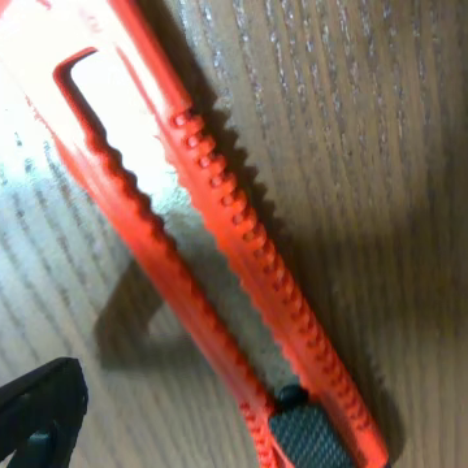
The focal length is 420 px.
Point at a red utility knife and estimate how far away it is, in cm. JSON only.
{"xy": [44, 33], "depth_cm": 6.5}
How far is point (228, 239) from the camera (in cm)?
8.1
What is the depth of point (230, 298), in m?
0.09
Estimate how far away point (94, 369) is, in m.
0.10
